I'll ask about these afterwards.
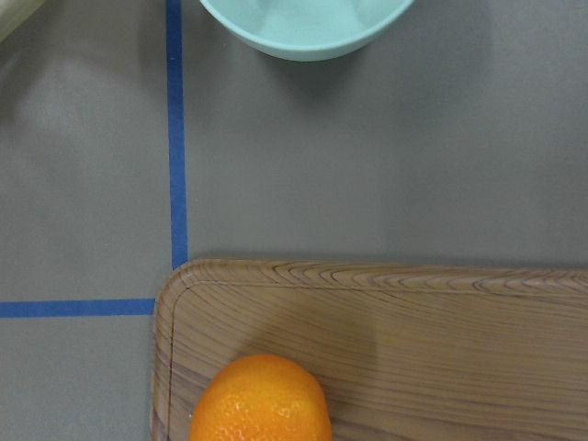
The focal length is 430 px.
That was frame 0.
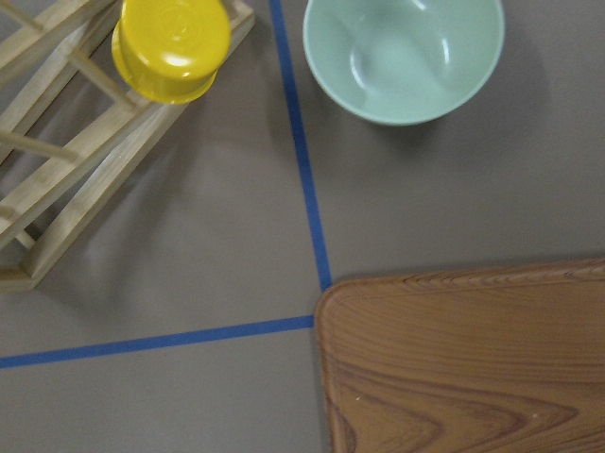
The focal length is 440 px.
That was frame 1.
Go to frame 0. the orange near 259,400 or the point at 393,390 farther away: point at 393,390
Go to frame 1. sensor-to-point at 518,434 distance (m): 0.31
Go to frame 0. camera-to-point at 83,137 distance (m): 0.27
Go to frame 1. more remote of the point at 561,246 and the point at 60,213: point at 60,213
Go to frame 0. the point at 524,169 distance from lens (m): 0.26
